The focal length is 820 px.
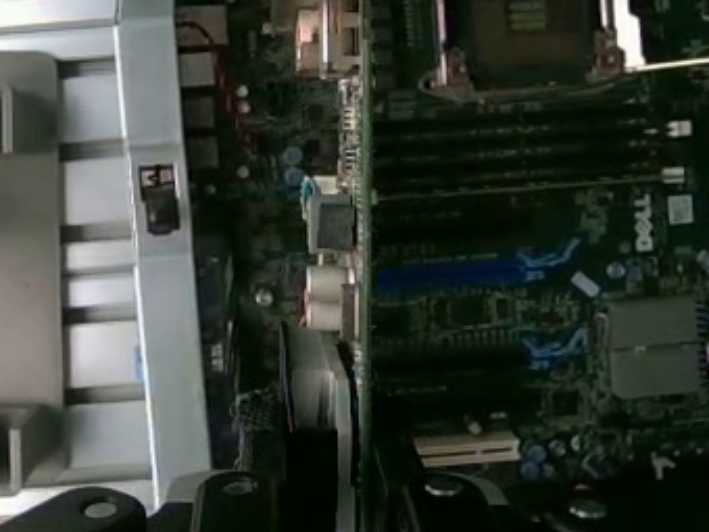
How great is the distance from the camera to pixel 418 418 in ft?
1.300

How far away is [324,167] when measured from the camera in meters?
0.377

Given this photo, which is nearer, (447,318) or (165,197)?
(165,197)

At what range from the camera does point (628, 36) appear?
0.374 meters

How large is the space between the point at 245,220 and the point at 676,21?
222 millimetres

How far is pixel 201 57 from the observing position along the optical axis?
33.7 cm

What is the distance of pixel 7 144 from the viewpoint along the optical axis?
336 millimetres

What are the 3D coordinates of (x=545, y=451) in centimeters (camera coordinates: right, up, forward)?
(8.8, -8.6, 40.3)

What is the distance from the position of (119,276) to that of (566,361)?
0.216m

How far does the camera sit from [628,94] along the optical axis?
1.271 feet

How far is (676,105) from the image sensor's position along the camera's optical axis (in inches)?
15.34

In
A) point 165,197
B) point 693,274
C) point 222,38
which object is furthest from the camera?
point 693,274

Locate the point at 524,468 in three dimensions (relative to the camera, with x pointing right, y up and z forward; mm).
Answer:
(78, -93, 399)

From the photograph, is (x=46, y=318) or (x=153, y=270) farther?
(x=46, y=318)

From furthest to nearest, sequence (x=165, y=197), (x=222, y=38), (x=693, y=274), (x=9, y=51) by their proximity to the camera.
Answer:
(x=693, y=274)
(x=9, y=51)
(x=222, y=38)
(x=165, y=197)

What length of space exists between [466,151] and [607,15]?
89 mm

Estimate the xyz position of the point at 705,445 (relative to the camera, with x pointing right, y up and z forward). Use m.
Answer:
(0.166, -0.084, 0.415)

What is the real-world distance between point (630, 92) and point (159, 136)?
25.0 cm

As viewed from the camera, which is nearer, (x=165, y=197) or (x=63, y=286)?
(x=165, y=197)

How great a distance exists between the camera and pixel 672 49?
38.9 centimetres

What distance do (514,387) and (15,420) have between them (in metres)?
0.233

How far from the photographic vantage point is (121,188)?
15.21 inches

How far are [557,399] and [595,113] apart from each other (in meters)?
0.135
